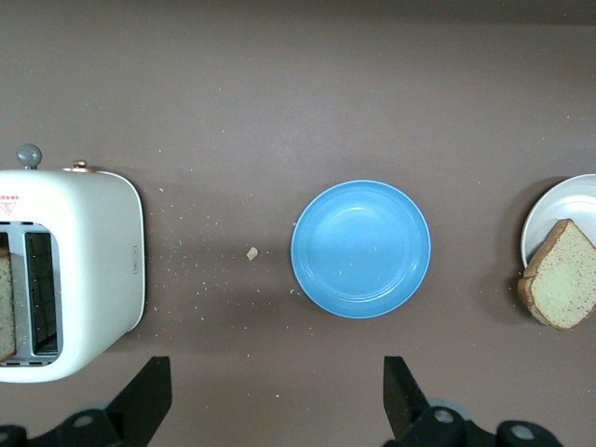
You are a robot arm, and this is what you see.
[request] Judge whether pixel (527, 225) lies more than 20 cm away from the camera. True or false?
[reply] true
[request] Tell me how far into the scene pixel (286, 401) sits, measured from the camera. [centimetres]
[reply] around 55.7 cm
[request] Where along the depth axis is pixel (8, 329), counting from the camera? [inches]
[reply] around 14.2 in
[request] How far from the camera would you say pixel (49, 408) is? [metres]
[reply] around 0.543 m
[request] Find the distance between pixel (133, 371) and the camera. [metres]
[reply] around 0.542 m
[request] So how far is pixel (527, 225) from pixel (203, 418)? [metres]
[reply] around 0.563 m
